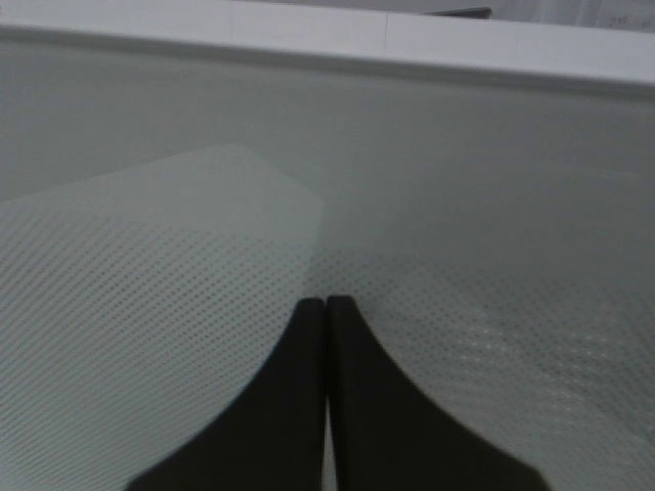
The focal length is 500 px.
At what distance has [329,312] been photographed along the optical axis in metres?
0.11

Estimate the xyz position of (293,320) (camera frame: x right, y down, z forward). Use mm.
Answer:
(-7, 20, 104)

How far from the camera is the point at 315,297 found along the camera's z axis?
12.9 cm

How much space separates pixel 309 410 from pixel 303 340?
0.02 metres

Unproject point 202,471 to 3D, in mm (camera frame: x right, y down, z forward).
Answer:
(-14, 29, 59)

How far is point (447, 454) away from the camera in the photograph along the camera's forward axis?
61mm

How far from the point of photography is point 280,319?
133mm

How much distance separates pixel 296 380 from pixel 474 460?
0.106 feet

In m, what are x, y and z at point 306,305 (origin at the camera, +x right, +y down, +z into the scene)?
(-0.004, 0.018, 0.113)

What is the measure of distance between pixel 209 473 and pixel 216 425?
13 millimetres

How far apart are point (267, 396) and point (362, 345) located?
0.02 m

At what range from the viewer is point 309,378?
0.274ft

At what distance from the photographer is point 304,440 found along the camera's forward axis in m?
0.07

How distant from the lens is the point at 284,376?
0.08 metres

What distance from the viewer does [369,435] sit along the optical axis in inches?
2.62

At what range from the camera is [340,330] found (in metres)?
0.10
